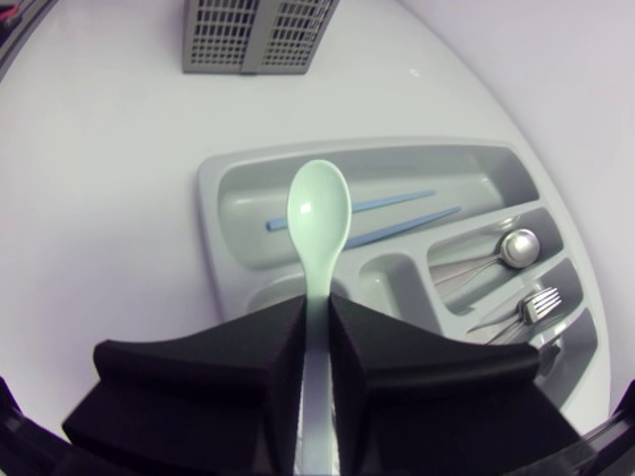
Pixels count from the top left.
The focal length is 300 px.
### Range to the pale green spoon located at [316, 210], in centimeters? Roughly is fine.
approx. 11 cm

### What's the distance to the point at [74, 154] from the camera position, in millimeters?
approx. 180 mm

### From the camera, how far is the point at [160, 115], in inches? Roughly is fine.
approx. 9 in

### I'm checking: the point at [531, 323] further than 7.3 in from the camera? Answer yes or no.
yes

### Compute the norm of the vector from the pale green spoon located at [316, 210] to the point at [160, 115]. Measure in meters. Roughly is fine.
approx. 0.21 m

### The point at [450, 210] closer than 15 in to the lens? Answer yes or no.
yes

